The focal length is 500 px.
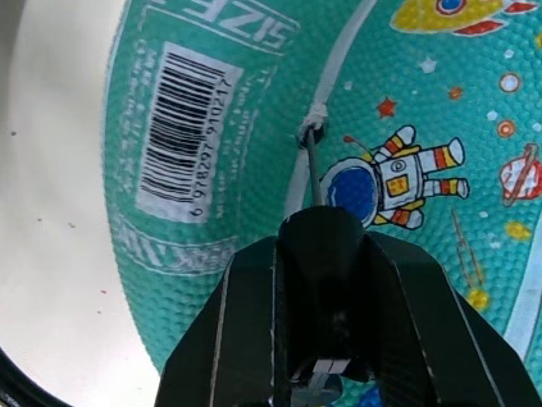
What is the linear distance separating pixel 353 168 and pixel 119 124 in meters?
0.053

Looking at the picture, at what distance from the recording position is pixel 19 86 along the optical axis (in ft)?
0.487

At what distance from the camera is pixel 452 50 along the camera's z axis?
115mm

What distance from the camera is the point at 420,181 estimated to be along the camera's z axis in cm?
11.7

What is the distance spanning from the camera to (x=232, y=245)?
0.342ft

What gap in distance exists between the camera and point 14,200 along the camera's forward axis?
164 millimetres

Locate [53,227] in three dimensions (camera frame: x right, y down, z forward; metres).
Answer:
(-0.077, 0.008, 0.176)

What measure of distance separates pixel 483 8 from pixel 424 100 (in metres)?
0.024

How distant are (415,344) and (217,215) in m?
0.051

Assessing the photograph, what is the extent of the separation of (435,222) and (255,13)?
61 millimetres

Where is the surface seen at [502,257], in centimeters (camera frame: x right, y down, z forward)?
(5.4, 1.3, 11.5)

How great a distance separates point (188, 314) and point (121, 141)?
0.036m

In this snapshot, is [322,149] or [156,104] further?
[322,149]

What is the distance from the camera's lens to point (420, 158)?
0.117 meters

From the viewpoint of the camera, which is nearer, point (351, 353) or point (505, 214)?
point (351, 353)

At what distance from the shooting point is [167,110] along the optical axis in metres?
0.095

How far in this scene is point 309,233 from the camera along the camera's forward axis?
0.088 m

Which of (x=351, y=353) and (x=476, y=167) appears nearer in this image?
(x=351, y=353)

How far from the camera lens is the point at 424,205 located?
0.384 feet

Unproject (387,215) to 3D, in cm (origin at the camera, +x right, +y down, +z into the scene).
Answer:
(2.7, 0.3, 11.7)

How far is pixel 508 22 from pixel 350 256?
0.229 feet
